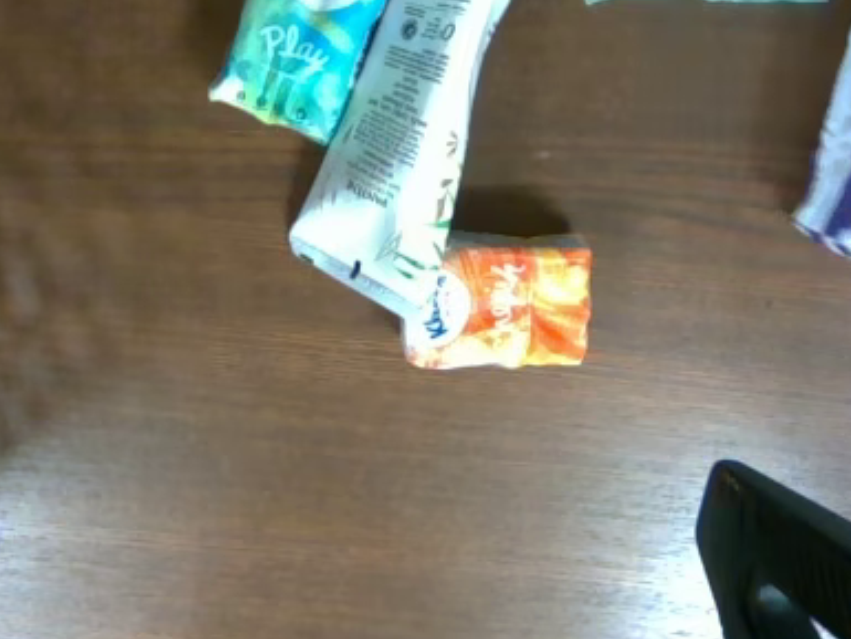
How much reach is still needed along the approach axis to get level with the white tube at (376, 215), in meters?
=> about 0.185 meters
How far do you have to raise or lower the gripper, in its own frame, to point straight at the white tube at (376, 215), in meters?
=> down 0.037 meters
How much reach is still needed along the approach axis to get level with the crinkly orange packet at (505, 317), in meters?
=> about 0.182 meters
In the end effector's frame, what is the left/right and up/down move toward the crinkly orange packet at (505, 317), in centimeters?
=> right 6.3 centimeters, then down 8.0 centimeters
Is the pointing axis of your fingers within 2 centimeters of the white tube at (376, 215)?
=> no
